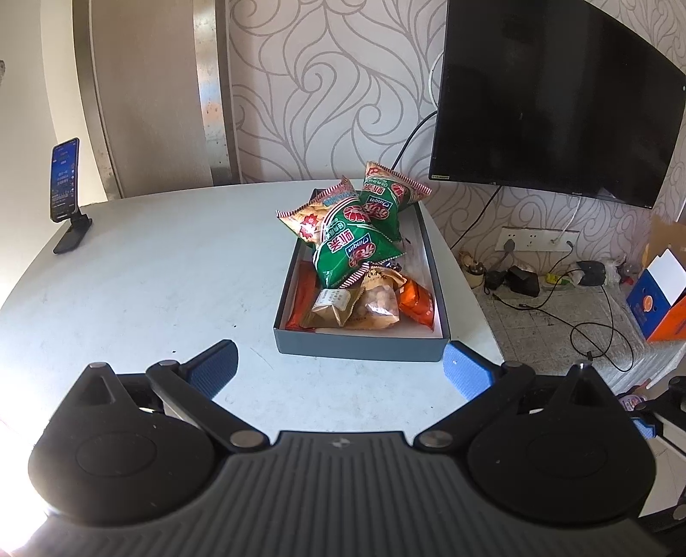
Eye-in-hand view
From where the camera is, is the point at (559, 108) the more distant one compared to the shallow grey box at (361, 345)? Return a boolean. True
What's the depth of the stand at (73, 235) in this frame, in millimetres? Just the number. 481
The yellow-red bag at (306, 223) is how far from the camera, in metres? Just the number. 0.378
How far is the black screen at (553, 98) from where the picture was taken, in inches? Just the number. 21.2
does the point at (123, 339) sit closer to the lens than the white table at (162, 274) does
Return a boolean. True
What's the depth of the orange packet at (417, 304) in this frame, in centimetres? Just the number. 33.8
